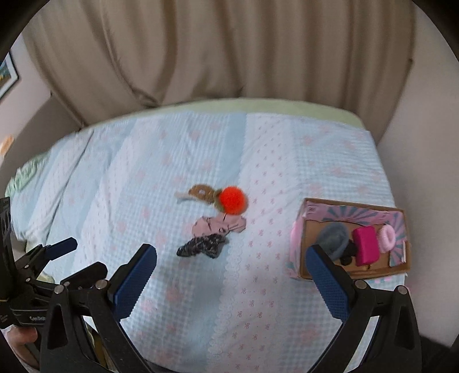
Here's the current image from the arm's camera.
Q: If you stood beside the camera facing the same way as the lens, which side is the magenta block seen at (x=366, y=245) on, left or right?
A: right
Q: If you trim the photo inward from its left edge, which gets cut off first, the magenta block seen at (x=366, y=245) or the orange pom-pom?
A: the orange pom-pom
